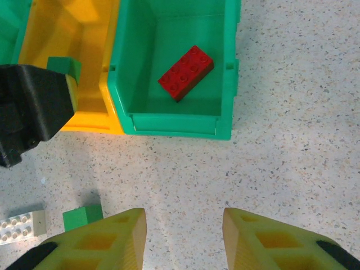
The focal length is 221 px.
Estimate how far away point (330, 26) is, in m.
0.252
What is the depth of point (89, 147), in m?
0.300
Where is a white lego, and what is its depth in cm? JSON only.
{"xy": [22, 227], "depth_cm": 27.9}
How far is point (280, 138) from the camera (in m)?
0.243
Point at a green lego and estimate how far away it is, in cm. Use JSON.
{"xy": [83, 216], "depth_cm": 24.9}
